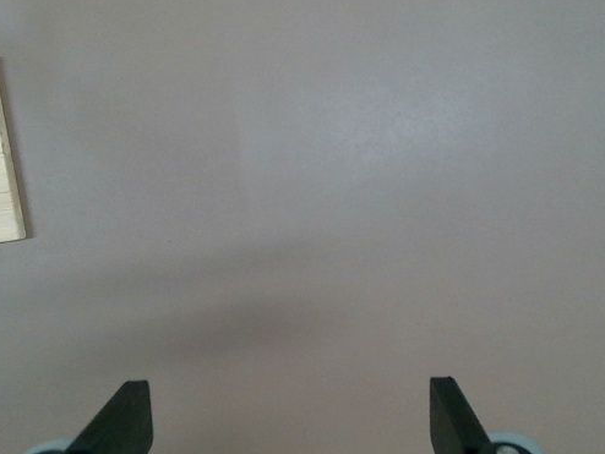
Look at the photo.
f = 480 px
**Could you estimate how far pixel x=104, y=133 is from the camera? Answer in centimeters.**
62.0

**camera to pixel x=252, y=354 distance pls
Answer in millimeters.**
642

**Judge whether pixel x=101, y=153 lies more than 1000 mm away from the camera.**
No.

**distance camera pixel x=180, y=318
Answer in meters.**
0.640

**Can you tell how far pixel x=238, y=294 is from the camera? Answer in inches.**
25.0

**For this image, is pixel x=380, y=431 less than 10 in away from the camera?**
No.

